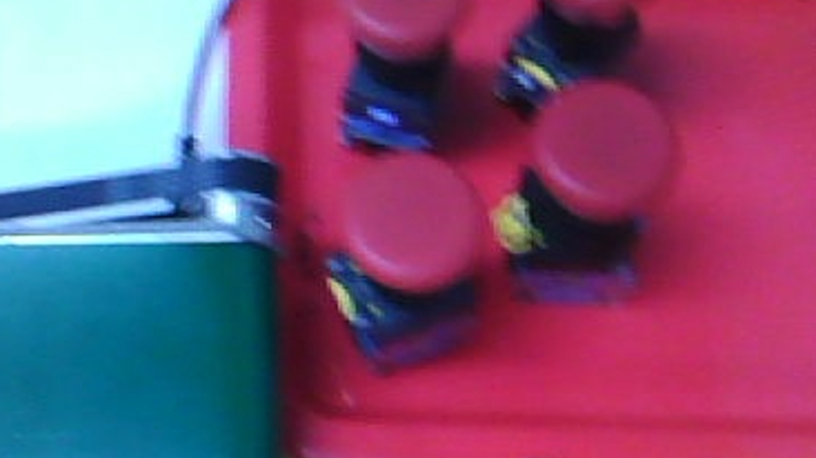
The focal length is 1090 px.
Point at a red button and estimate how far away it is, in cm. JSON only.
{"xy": [410, 218], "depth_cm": 28.2}
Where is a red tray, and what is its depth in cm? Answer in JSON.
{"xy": [790, 343], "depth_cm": 34.2}
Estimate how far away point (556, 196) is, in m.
0.291
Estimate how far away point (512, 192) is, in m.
0.365
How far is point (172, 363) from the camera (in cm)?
27.9
